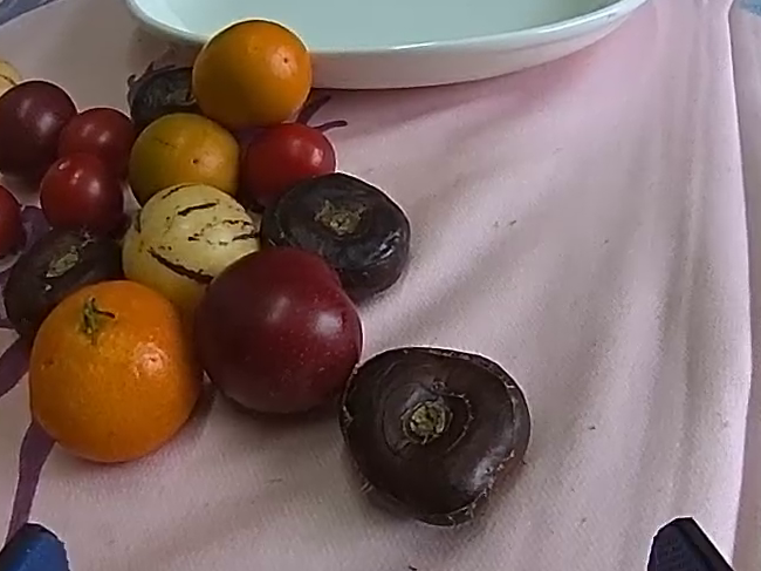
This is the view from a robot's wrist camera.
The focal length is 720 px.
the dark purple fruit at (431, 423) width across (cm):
4.1
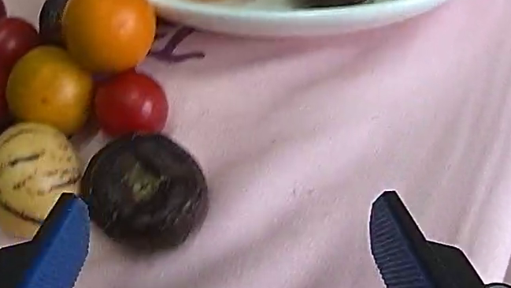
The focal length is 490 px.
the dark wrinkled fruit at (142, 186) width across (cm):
4.2
